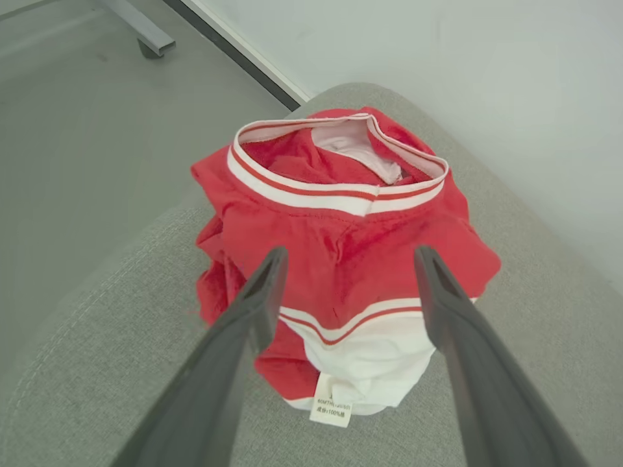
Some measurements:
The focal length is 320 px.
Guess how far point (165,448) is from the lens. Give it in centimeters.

5 cm.

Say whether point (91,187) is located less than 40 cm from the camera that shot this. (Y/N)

N.

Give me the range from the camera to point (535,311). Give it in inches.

12 in.

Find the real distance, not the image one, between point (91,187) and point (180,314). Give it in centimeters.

40 cm.

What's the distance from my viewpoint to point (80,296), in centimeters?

23 cm.

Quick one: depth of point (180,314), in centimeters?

24 cm.

